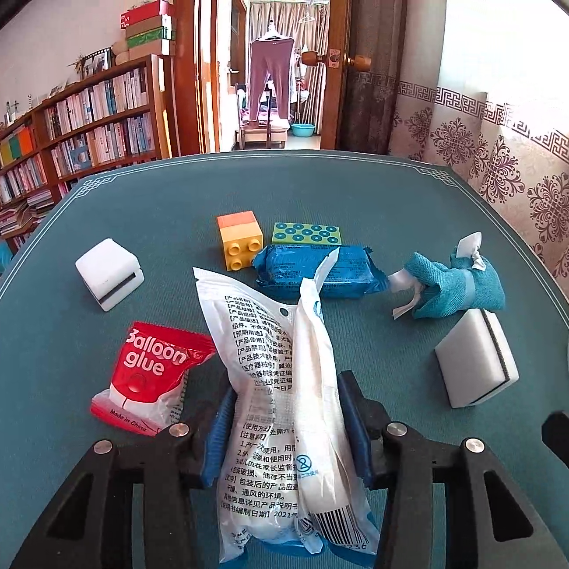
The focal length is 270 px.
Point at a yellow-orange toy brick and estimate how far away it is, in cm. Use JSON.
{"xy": [240, 245], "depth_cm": 20.3}
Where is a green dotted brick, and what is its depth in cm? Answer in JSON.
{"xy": [306, 234], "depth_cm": 23.2}
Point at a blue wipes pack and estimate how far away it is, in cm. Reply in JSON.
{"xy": [287, 271], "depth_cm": 18.9}
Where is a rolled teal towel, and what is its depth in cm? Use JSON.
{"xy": [451, 285], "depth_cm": 16.1}
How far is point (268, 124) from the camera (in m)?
2.55
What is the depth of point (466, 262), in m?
0.19
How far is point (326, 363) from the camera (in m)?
0.10
